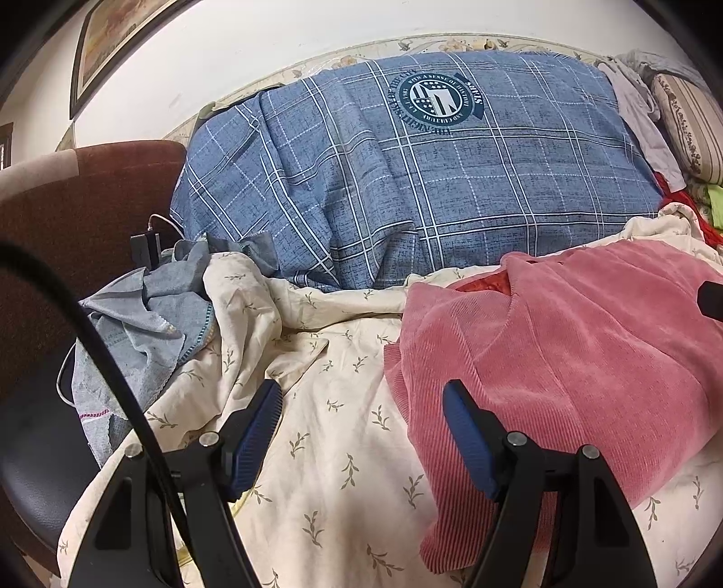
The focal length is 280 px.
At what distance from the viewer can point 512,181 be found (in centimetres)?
34.7

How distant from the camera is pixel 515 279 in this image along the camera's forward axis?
201 millimetres

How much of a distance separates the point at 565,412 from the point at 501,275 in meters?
0.190

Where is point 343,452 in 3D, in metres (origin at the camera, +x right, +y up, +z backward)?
(-0.013, -0.102, -0.181)

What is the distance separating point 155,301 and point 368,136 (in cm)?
36.4

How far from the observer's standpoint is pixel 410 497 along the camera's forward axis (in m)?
0.138

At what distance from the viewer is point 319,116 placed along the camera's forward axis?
0.377 meters

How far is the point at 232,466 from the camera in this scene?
0.066 metres

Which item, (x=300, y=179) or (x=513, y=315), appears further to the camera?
(x=300, y=179)

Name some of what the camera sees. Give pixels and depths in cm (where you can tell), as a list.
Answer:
- brown headboard [68,217]
- big blue plaid quilt [406,180]: 37.6 cm
- sheet [326,407]: 23.8 cm

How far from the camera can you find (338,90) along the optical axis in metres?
0.360

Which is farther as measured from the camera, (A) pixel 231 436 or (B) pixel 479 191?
(B) pixel 479 191

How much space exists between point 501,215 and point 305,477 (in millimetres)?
398

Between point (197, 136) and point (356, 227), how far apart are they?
420 mm

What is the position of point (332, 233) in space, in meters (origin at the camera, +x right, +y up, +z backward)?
(-0.041, 0.113, -0.391)

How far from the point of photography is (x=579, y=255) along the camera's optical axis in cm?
23.8

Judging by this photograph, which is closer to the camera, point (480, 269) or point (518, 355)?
point (518, 355)

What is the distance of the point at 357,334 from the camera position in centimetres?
32.5
